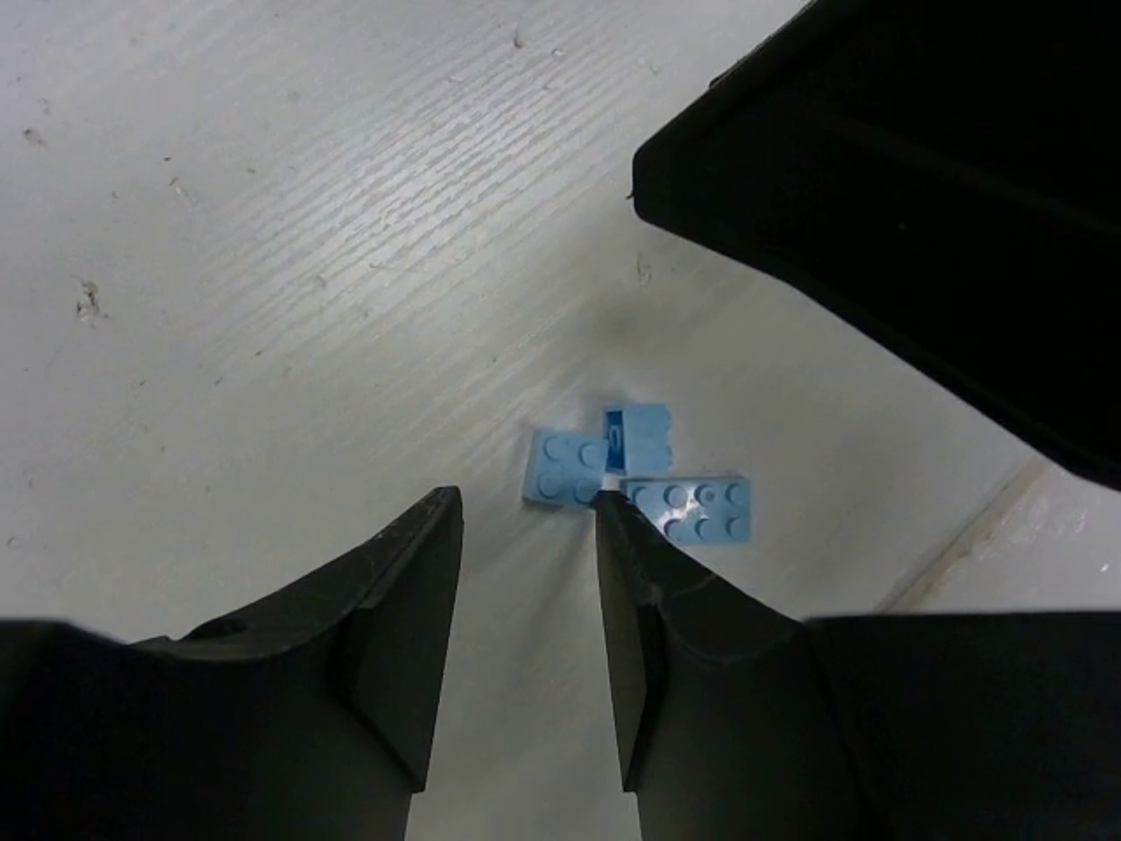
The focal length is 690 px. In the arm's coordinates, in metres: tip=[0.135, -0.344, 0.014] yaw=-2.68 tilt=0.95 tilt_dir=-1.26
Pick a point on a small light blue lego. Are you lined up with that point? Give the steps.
Small light blue lego: pixel (566, 459)
Where the gripper would land if it went straight down: (533, 503)
Offset right in the picture ≈ 0.008 m
Offset up in the picture ≈ 0.009 m
Picture right, in the arm's axes = (cos(yaw), sin(yaw)) = (cos(-2.68), sin(-2.68)) = (-0.895, -0.445)
Picture up, in the arm's axes = (-sin(yaw), cos(yaw)) = (0.445, -0.895)
Move = offset right × picture right + offset up × picture up = 0.008 × (-0.895, -0.445) + 0.009 × (0.445, -0.895) = (-0.003, -0.012) m
Goal = tip + move = (0.135, -0.344) + (-0.003, -0.012) = (0.132, -0.356) m
Length of the move = √((-0.003)² + (-0.012)²) = 0.012 m
Lined up (within 0.02 m)? 0.012 < 0.02, so yes
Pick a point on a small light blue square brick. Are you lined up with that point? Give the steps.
Small light blue square brick: pixel (636, 430)
Where the gripper would land if it went straight down: (533, 503)
Offset right in the picture ≈ 0.022 m
Offset up in the picture ≈ 0.016 m
Picture right, in the arm's axes = (cos(yaw), sin(yaw)) = (cos(-2.68), sin(-2.68)) = (-0.895, -0.445)
Picture up, in the arm's axes = (-sin(yaw), cos(yaw)) = (0.445, -0.895)
Move = offset right × picture right + offset up × picture up = 0.022 × (-0.895, -0.445) + 0.016 × (0.445, -0.895) = (-0.013, -0.024) m
Goal = tip + move = (0.135, -0.344) + (-0.013, -0.024) = (0.122, -0.368) m
Length of the move = √((-0.013)² + (-0.024)²) = 0.027 m
Lined up (within 0.02 m)? 0.027 ≥ 0.02, so no
